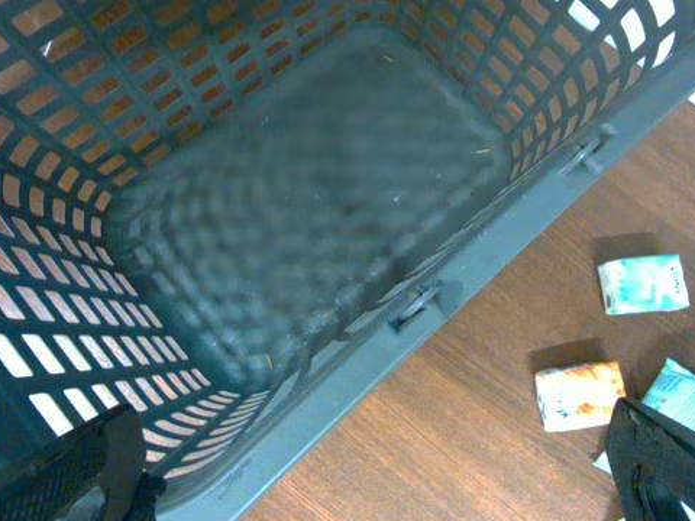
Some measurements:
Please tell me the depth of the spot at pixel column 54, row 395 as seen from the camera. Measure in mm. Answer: Estimated at 212 mm.
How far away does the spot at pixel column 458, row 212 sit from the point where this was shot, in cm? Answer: It's 43.5 cm away.
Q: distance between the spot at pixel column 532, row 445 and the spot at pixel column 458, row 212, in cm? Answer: Approximately 22.8 cm.
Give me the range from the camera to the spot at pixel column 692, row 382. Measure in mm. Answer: Somewhere near 399 mm.
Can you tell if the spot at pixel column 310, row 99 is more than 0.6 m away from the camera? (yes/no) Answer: no
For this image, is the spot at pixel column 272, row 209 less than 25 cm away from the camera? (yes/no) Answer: no
